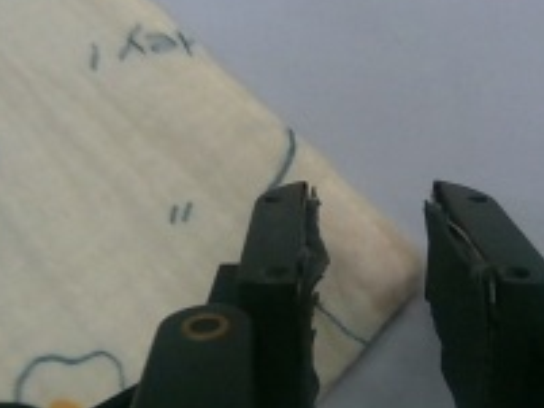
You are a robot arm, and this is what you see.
Pixel (25, 187) is how far from the camera? Use mm.
around 144 mm
Is pixel (228, 104) nearer to the point the photo was taken from than pixel (410, 390)? Write 1 for yes and 0 for no.
0
How far into the scene is pixel (410, 190), counting from the camera? Use mm.
around 128 mm
Tell me how far it is between pixel (410, 190) and pixel (247, 12). Use mm.
around 69 mm
Depth to pixel (242, 63), please. Use mm.
around 151 mm
what's the real distance pixel (242, 63) to pixel (161, 185)
Use mm.
around 39 mm
Depth ordering question: pixel (247, 12) in front of pixel (161, 185) relative to the camera? Write 1 for yes and 0 for no.
0
What distance separates pixel (410, 390) from pixel (25, 187)? Use mm.
around 99 mm
